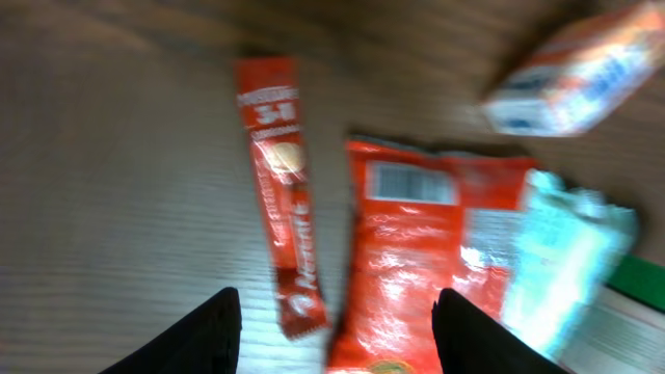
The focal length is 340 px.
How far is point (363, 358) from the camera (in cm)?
19.6
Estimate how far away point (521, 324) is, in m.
0.215
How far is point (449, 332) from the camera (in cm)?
8.2
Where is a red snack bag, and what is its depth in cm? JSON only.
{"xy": [268, 102], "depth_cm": 17.8}
